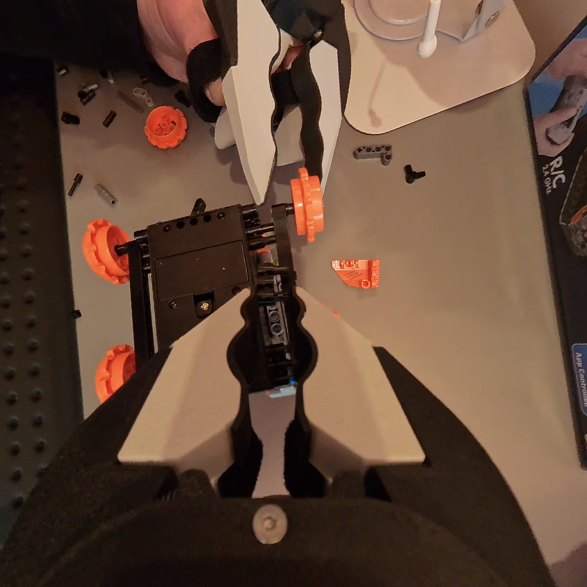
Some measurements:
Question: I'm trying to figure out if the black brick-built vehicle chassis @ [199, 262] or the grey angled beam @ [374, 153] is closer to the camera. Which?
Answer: The black brick-built vehicle chassis

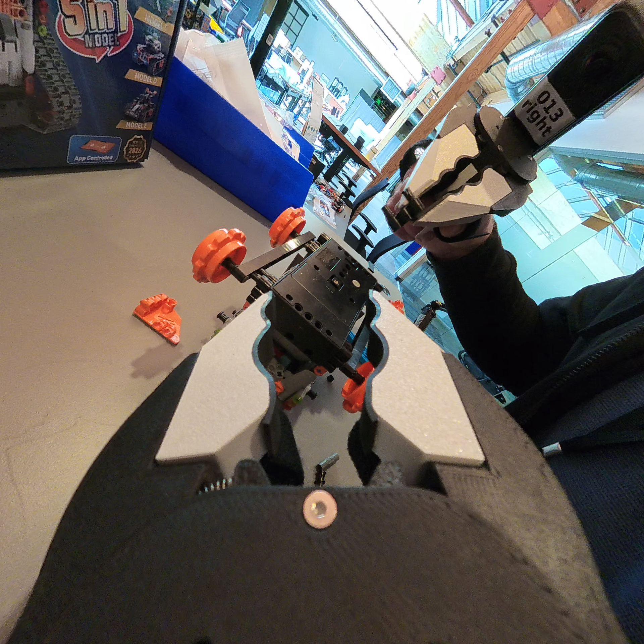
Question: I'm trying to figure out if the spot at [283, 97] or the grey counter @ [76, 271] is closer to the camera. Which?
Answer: The grey counter @ [76, 271]

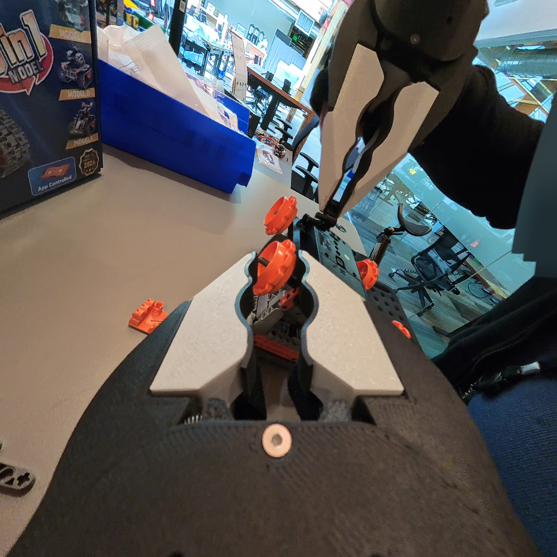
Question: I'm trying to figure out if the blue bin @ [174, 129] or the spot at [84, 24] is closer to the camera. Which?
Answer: The spot at [84, 24]

